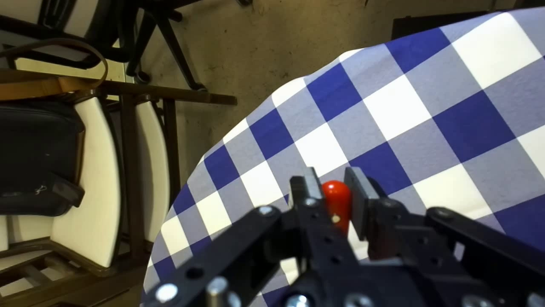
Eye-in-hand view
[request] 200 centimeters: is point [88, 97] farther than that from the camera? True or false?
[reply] false
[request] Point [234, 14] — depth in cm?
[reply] 126.6
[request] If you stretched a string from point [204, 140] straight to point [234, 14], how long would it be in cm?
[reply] 53.7
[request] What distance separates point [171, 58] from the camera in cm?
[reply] 145.4
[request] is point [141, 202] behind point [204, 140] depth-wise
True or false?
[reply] false
